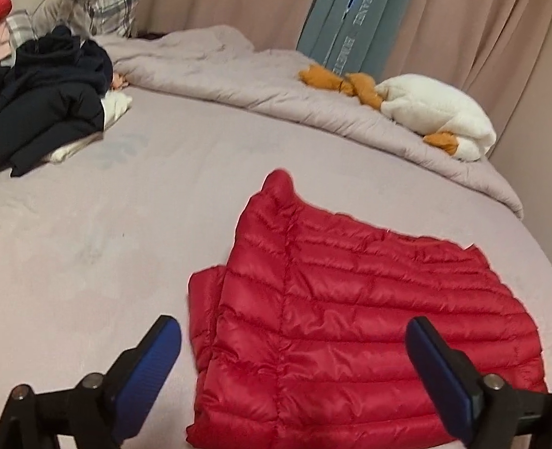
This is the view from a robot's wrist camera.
How far away from the viewer does pixel (489, 239) sit? Tell me briefly.

Maybe 60.8 cm.

Seen from the camera, which is farther off, pixel (377, 22) or pixel (489, 231)? Answer in a sentence.

It would be pixel (377, 22).

What's the z-distance of pixel (289, 212) from the camera? Tell me briefly.

Close to 31.7 cm.

Say which is more distant from the camera: pixel (303, 247) or pixel (208, 381). Tell me briefly.

pixel (303, 247)

What is the distance between the camera and pixel (75, 178)? Tell me briefly.

Maybe 39.5 cm.

Measure how far pixel (303, 247) and pixel (489, 239) are from each other. Answer in a sentence.

That's roughly 60.8 cm.

